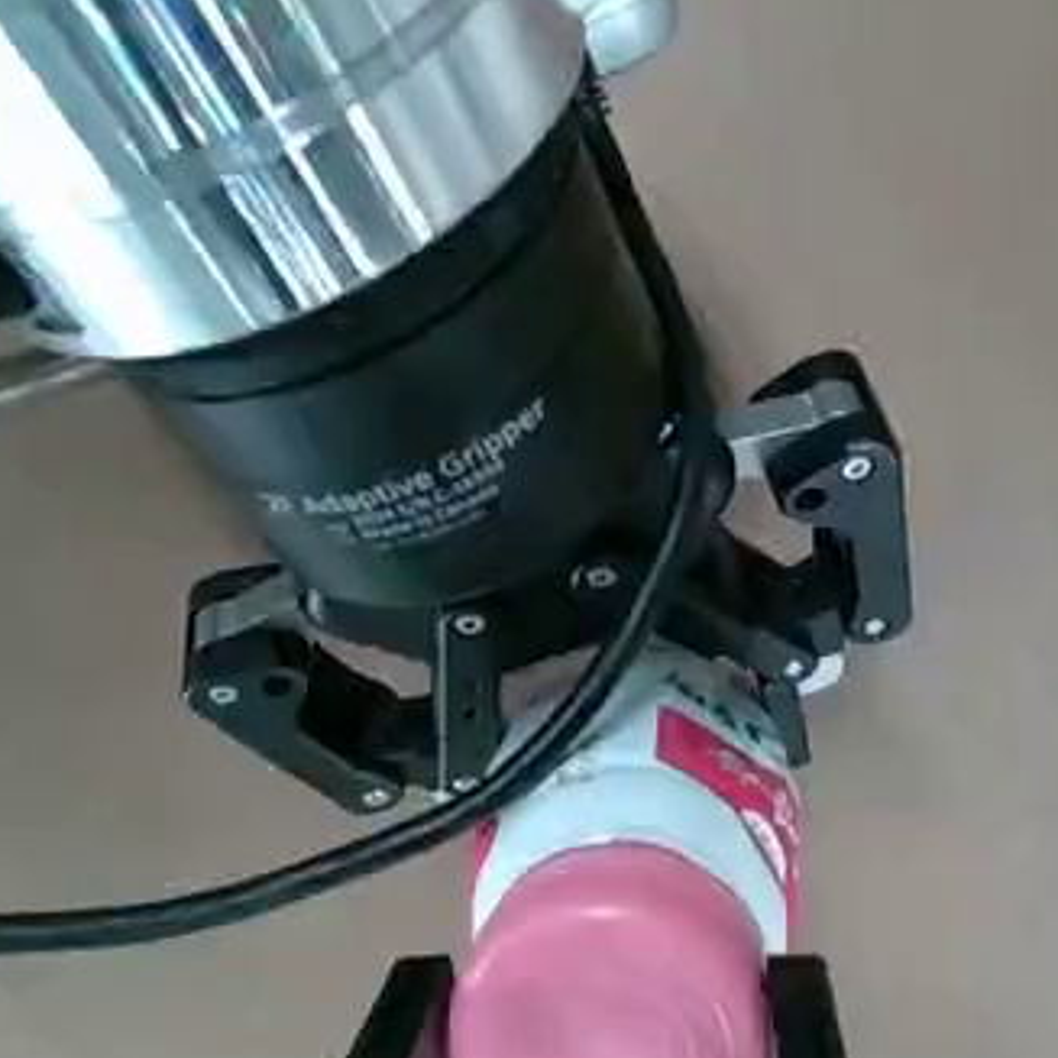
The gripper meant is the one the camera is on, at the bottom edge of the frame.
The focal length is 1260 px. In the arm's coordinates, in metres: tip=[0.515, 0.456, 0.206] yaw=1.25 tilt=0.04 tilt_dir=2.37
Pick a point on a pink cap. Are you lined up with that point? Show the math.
Pink cap: at (609, 1053)
Going straight down, the gripper lands at: (618, 1007)
Offset right in the picture ≈ -0.001 m
Offset up in the picture ≈ -0.001 m
Picture right, in the arm's axes = (cos(yaw), sin(yaw)) = (cos(1.25), sin(1.25)) = (0.315, 0.949)
Picture up, in the arm's axes = (-sin(yaw), cos(yaw)) = (-0.949, 0.315)
Move = offset right · picture right + offset up · picture up = -0.001 · (0.315, 0.949) + (-0.001) · (-0.949, 0.315) = (0.001, -0.001) m
New position = tip + move = (0.515, 0.456) + (0.001, -0.001) = (0.516, 0.455) m
Distance to move = √(0.001² + (-0.001)²) = 0.001 m
Lined up (within 0.02 m)? 0.001 < 0.02, so yes
